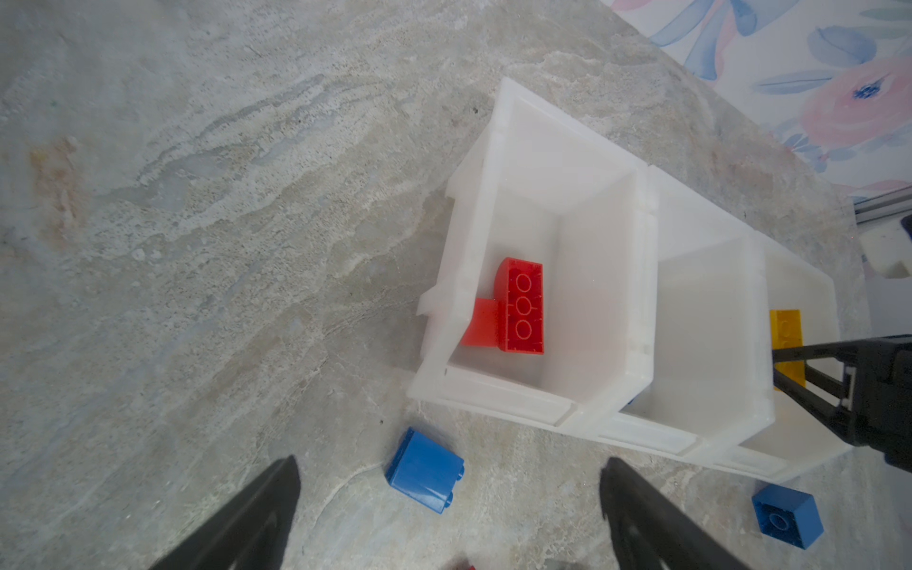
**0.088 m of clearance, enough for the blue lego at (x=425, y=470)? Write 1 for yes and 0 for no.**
1

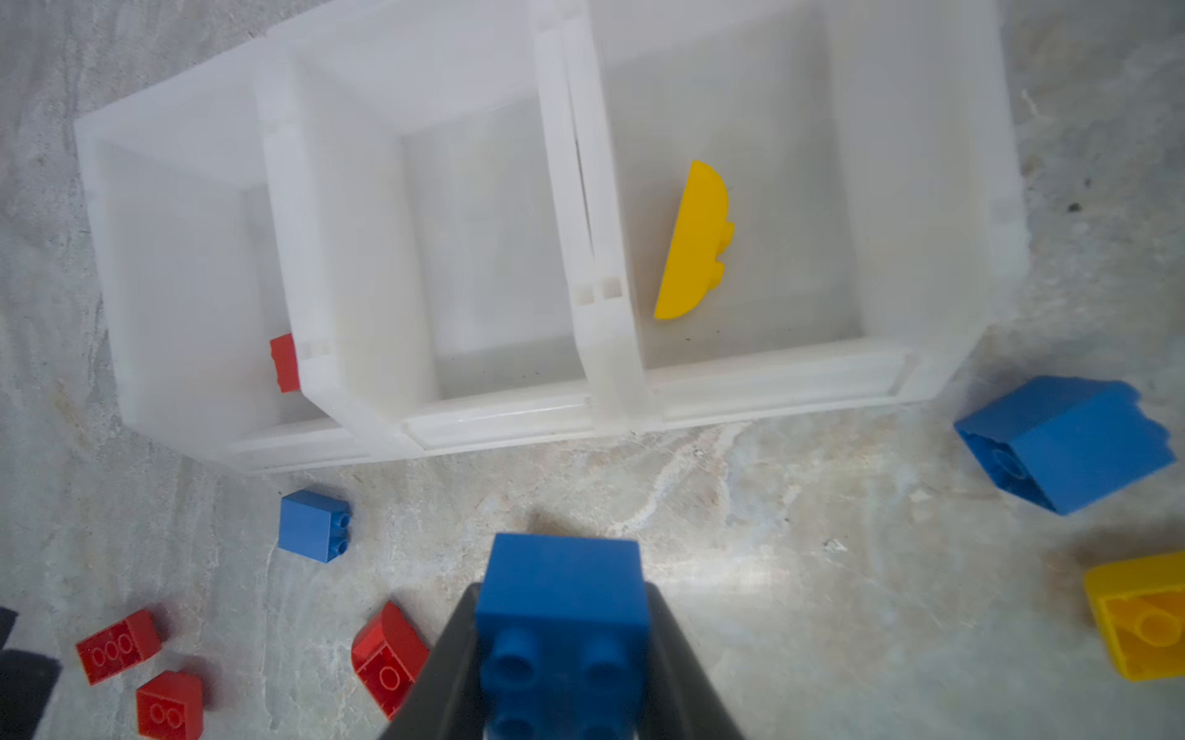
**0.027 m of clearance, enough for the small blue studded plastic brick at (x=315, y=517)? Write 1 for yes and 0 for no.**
0

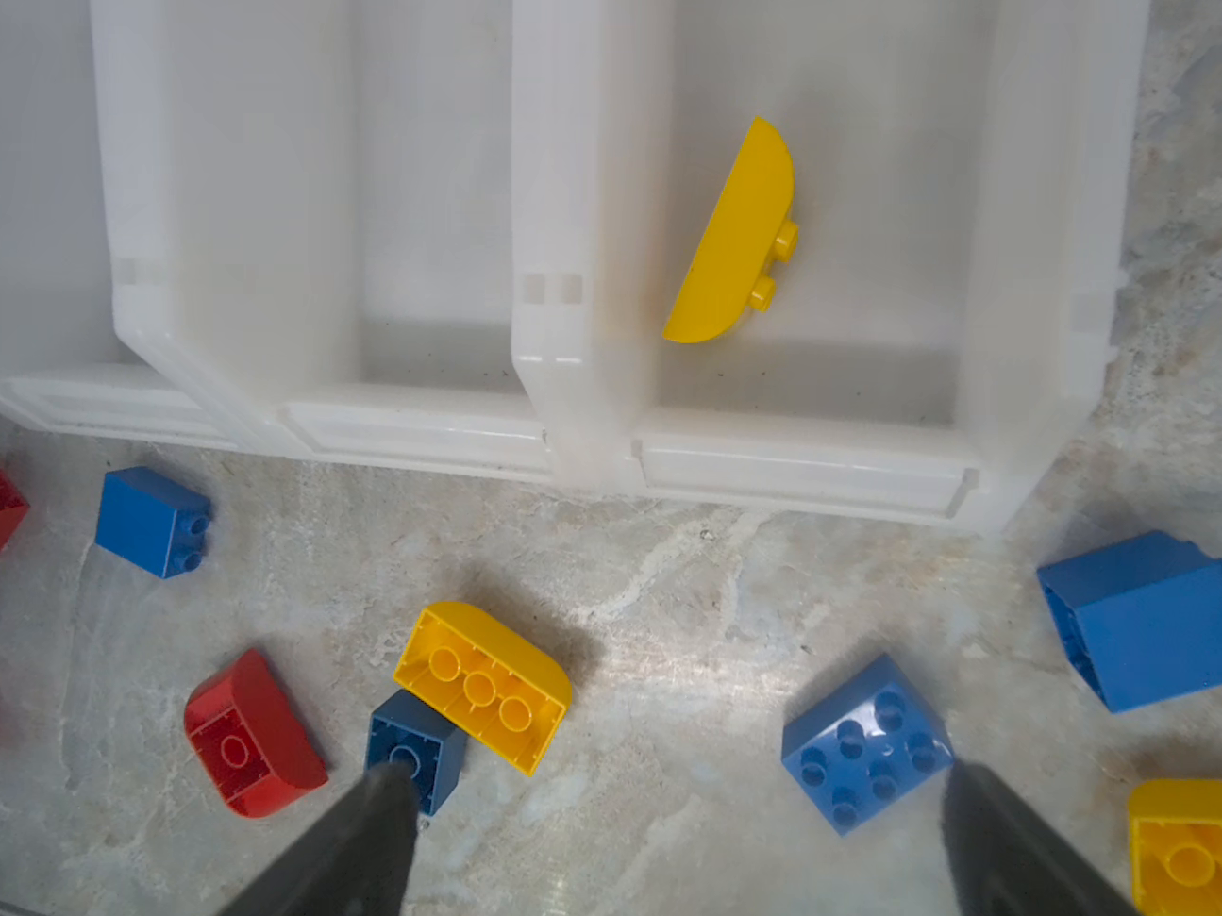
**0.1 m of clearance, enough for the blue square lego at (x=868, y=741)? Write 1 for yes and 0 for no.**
1

